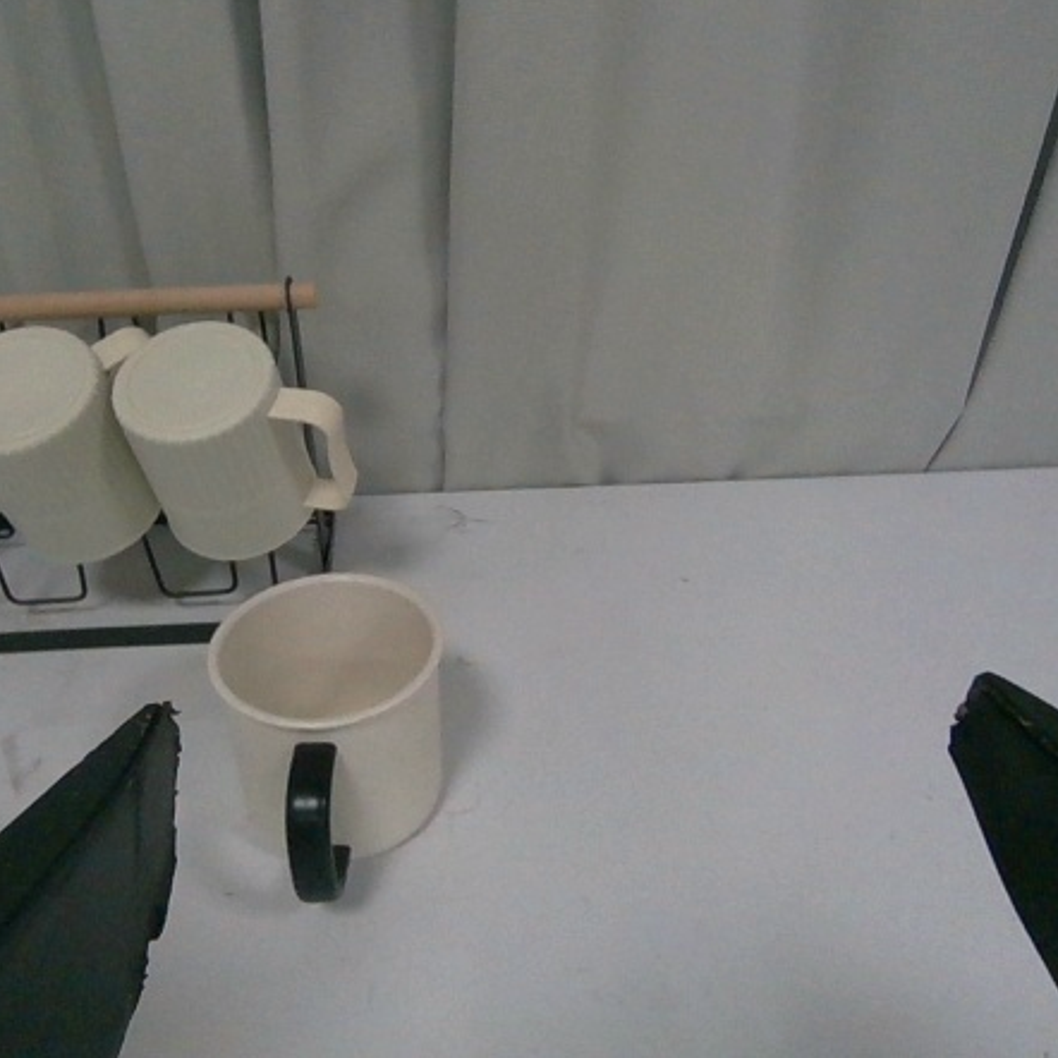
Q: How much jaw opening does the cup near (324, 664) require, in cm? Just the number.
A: 8
